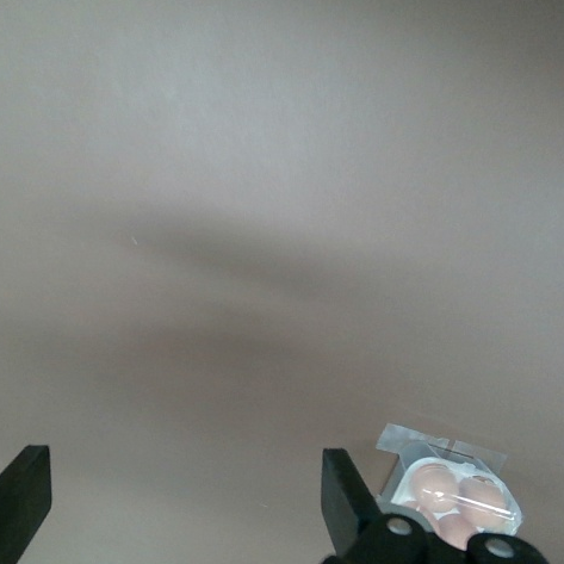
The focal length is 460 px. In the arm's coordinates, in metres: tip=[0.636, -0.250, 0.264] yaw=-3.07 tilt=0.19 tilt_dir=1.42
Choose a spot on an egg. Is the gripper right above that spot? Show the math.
Egg: at (434, 489)
Spot straight below the gripper: (218, 268)
Gap right in the picture ≈ 0.201 m
Gap up in the picture ≈ -0.201 m
Picture right, in the arm's axes = (cos(yaw), sin(yaw)) = (cos(-3.07), sin(-3.07)) = (-0.997, -0.072)
Picture up, in the arm's axes = (-sin(yaw), cos(yaw)) = (0.072, -0.997)
Move = gap right · picture right + gap up · picture up = 0.201 · (-0.997, -0.072) + (-0.201) · (0.072, -0.997) = (-0.215, 0.186) m
Target = tip + move = (0.636, -0.250) + (-0.215, 0.186) = (0.421, -0.064) m
Distance to move = √((-0.215)² + 0.186²) = 0.284 m
Lined up (within 0.02 m)? 0.284 ≥ 0.02, so no
